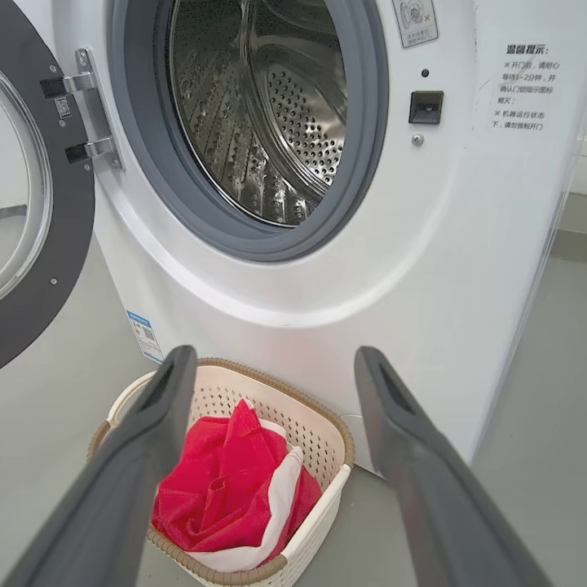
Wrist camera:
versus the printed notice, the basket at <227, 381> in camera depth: farther
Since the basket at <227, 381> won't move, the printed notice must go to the left in the image to meet it.
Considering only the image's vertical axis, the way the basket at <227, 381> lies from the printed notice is down.
